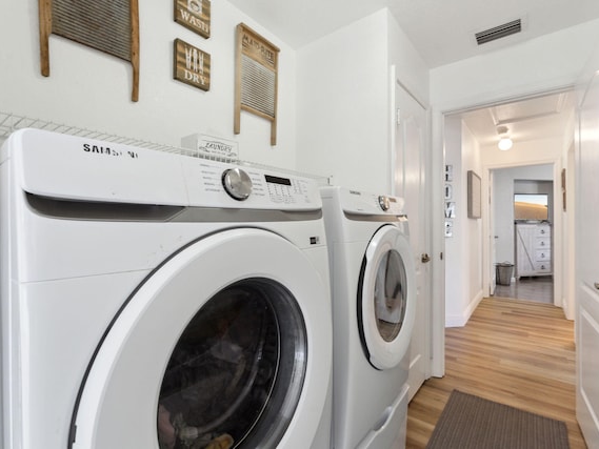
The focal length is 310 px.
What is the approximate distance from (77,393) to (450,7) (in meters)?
2.28

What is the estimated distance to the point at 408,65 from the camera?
6.70 ft

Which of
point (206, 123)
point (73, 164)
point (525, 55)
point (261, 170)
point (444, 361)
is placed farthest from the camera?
point (444, 361)

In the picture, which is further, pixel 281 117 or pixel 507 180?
pixel 507 180

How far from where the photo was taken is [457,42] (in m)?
2.06

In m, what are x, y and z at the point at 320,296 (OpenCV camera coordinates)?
(0.05, 0.18, 0.77)

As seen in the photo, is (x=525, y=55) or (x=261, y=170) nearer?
(x=261, y=170)

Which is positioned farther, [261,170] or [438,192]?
[438,192]

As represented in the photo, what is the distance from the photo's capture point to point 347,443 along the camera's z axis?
91 cm

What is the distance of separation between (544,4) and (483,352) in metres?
2.58

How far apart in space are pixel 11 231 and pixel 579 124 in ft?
7.67

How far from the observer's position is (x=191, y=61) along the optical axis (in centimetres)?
154

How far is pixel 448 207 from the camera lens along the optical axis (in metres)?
3.43

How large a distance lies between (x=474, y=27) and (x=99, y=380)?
2.47m

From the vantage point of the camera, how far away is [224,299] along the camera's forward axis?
67 cm

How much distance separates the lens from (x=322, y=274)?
0.84 meters

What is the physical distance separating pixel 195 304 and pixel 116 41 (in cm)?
130

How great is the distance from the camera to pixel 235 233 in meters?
0.60

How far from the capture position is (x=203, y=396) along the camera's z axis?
0.67 m

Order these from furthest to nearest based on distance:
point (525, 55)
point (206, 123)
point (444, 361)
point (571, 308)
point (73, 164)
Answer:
point (571, 308)
point (444, 361)
point (525, 55)
point (206, 123)
point (73, 164)

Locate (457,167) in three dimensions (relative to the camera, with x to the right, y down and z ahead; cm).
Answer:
(180, -65, 352)

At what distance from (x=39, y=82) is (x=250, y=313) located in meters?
1.14

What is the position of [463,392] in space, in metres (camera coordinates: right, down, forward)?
(1.11, 1.14, 2.09)
